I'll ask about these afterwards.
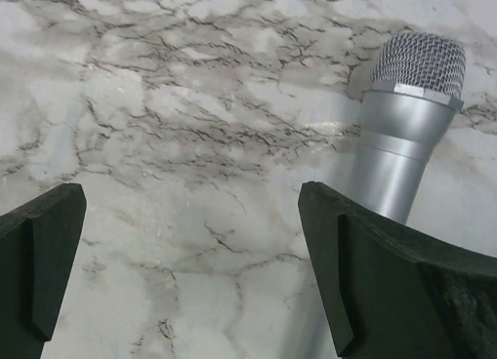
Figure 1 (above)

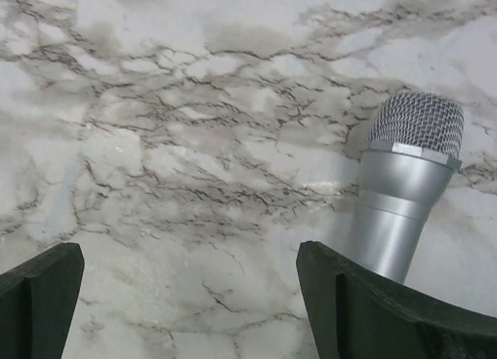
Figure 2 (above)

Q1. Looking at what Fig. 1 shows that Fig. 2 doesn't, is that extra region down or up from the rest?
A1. Down.

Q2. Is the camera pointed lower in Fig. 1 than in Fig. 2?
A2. Yes.

